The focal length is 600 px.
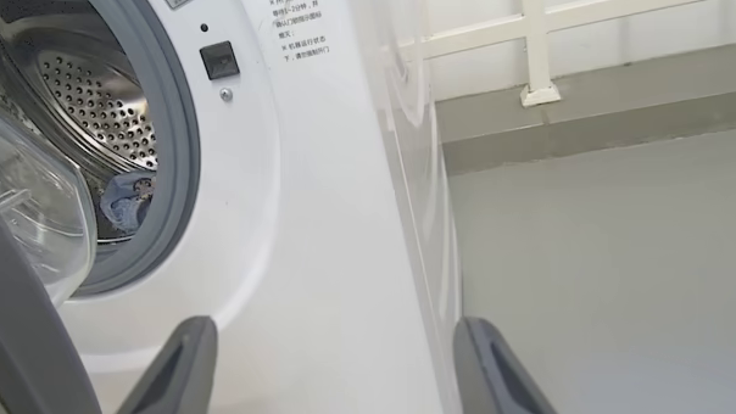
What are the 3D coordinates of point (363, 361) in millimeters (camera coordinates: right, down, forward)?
(-2, 121, 465)

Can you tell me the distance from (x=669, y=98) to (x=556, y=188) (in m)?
0.207

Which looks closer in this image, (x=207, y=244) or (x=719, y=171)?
(x=207, y=244)

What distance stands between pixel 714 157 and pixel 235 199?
806mm

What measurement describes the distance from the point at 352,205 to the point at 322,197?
0.021m

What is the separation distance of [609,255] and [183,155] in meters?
0.586

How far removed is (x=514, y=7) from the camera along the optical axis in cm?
96.2

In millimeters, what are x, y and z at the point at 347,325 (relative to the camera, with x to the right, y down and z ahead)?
(-14, 90, 449)

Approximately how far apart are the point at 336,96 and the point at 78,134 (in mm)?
471

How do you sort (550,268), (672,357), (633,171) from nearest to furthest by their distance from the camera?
(672,357) → (550,268) → (633,171)

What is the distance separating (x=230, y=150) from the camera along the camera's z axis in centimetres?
41.0

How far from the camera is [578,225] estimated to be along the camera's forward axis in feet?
2.807

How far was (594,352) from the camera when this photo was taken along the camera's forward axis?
653 mm

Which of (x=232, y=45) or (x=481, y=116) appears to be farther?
(x=481, y=116)

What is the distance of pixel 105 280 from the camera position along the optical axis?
0.489 metres

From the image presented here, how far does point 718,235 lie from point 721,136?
0.282m

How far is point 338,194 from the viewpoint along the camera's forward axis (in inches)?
15.59

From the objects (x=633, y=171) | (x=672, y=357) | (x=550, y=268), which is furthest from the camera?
(x=633, y=171)

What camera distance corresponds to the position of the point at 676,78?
3.178 feet

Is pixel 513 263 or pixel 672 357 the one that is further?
pixel 513 263

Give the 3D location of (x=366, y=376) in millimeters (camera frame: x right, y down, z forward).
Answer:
(0, 136, 472)

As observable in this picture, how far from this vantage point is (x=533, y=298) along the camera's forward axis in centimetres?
74.9

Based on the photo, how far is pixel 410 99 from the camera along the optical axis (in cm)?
49.7
